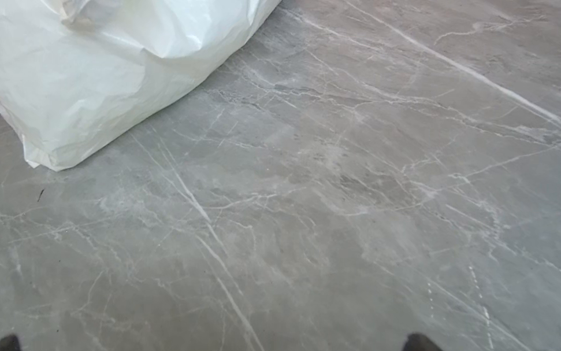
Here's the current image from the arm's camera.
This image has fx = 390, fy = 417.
<question>Quick one: depth of the spot at pixel column 422, row 345?</question>
<answer>9.7 centimeters</answer>
<question>Quick one: depth of the spot at pixel column 24, row 122?</question>
<answer>18.4 centimeters</answer>
<question>Quick one: depth of the spot at pixel column 78, row 273?</question>
<answer>19.0 centimeters</answer>
<question>Quick one: depth of the spot at pixel column 552, row 70?</question>
<answer>27.6 centimeters</answer>
<question>Quick one: depth of the spot at pixel column 111, row 299?</question>
<answer>18.2 centimeters</answer>
<question>Quick one: depth of the spot at pixel column 40, row 241?</question>
<answer>20.0 centimeters</answer>
